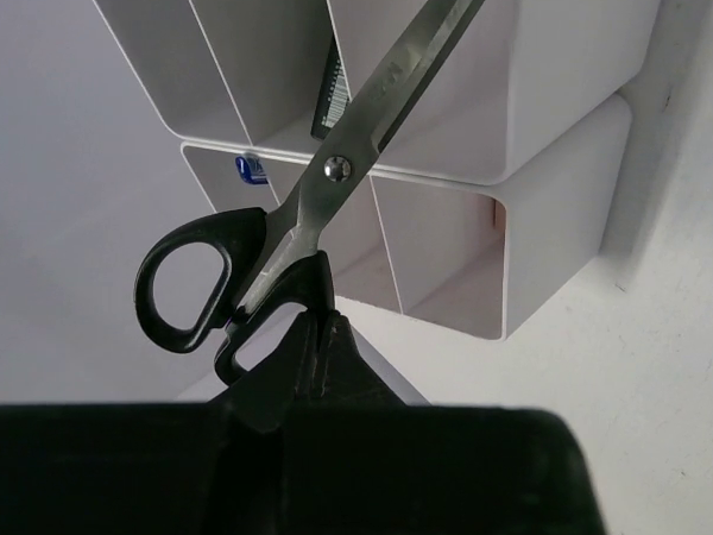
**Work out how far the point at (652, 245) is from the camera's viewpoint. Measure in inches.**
approximately 8.1 inches

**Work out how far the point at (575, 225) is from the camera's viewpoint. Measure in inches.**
approximately 7.8 inches

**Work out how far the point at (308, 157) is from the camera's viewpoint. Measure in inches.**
approximately 7.3 inches

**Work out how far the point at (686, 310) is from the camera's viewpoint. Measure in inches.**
approximately 8.4 inches

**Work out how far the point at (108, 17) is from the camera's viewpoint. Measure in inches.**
approximately 7.0 inches

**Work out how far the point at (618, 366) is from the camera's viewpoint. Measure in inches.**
approximately 10.9 inches

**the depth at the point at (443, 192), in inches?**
approximately 8.1 inches

